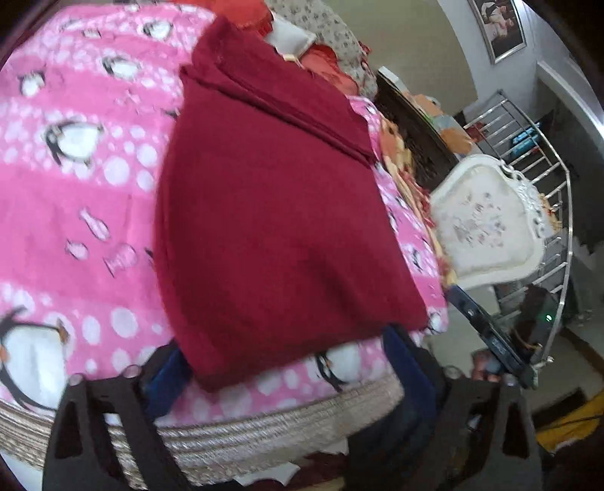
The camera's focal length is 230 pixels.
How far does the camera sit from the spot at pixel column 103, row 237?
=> 94 mm
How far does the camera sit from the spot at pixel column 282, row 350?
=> 123 mm
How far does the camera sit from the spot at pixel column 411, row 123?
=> 1047 mm
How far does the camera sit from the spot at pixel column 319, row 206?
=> 220 mm
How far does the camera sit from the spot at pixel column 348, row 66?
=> 863 mm
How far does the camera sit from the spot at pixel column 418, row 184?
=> 1052 mm
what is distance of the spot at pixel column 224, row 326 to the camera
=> 106 mm
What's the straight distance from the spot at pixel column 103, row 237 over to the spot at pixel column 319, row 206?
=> 184 mm
